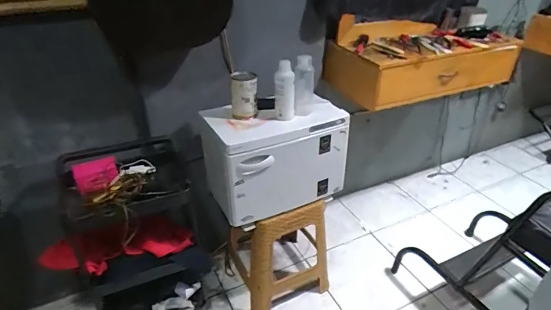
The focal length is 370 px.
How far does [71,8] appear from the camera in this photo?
1033 mm

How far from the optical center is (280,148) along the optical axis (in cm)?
117.1

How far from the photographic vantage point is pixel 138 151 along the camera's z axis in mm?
1254

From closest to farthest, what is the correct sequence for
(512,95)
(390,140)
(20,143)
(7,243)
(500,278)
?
(7,243) → (20,143) → (500,278) → (390,140) → (512,95)

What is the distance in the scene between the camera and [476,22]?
66.93 inches

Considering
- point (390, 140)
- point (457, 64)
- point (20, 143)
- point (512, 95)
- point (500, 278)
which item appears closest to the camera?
point (20, 143)

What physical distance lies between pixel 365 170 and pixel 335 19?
3.625 feet

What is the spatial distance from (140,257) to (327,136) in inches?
29.56

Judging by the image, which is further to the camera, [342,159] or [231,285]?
[231,285]

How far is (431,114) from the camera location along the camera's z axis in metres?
2.12

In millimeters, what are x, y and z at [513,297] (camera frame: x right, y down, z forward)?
(1035, 621, 1594)

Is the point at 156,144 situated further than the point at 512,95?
No

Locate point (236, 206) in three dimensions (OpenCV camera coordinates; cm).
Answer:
(-12.8, 16.9, 119.3)

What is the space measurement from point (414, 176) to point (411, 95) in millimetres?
1077

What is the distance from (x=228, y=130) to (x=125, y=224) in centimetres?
41.1

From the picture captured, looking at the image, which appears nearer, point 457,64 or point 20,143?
point 20,143

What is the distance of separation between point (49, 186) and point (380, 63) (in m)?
1.24

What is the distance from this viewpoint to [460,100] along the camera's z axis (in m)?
2.09

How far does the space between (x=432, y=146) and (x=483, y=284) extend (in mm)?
914

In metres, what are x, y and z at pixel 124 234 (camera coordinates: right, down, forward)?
(-0.448, 0.235, 1.084)

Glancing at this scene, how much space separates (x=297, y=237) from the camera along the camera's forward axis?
6.032ft

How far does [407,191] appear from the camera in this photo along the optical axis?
2264 mm

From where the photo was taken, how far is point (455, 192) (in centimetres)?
221.9
